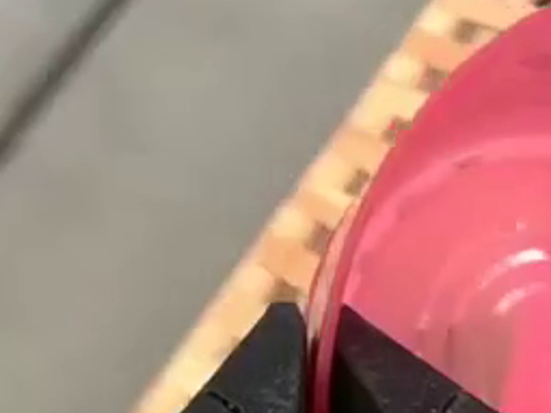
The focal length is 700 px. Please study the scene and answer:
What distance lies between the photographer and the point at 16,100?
1862 mm

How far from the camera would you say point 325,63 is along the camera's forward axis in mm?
1623

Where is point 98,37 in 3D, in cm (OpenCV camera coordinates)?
(-48.4, -46.0, 189.4)

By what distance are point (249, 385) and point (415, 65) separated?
0.243 m

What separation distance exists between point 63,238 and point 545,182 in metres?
1.547

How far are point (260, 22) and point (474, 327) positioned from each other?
5.532 ft

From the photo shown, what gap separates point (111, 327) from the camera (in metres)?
1.434

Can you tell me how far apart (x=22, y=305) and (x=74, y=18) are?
0.869 m

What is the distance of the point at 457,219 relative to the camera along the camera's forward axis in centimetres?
13.4

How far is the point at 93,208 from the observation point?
63.26 inches

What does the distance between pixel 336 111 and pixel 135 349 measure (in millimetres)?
663

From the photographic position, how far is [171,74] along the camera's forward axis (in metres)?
1.751

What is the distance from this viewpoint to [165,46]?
1808 millimetres

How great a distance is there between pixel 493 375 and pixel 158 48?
1.765 metres

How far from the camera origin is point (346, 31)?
1.653 meters

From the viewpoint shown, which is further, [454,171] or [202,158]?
[202,158]

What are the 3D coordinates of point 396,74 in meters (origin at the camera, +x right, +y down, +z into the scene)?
(0.051, -0.056, 0.299)

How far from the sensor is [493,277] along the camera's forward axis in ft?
0.452

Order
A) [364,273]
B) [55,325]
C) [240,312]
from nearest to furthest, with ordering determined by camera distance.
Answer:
[364,273]
[240,312]
[55,325]

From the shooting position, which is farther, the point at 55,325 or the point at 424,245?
the point at 55,325

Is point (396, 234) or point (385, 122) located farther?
point (385, 122)

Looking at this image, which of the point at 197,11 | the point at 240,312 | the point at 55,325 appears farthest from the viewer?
the point at 197,11

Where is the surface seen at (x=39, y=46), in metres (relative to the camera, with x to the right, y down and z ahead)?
(-0.665, -0.451, 1.947)
